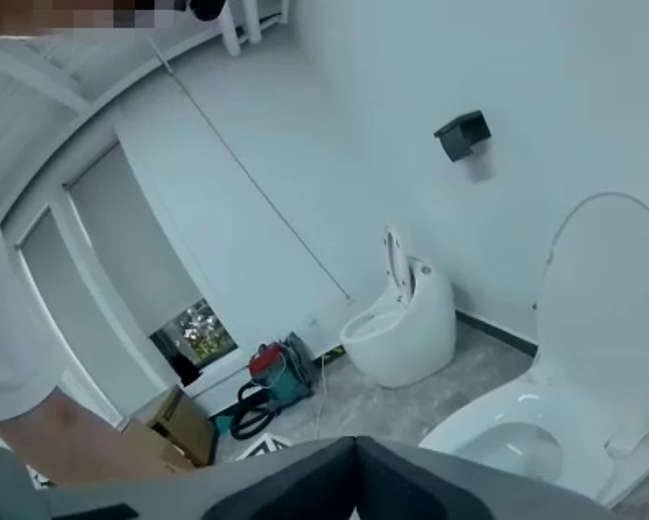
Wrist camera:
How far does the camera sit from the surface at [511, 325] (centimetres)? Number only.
101.0
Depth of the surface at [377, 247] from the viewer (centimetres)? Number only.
191.2
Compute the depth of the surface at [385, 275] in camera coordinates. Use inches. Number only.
76.0
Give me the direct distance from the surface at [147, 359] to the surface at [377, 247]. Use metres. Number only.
2.147
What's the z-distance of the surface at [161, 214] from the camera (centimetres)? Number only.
176.4
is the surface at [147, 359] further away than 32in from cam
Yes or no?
Yes.
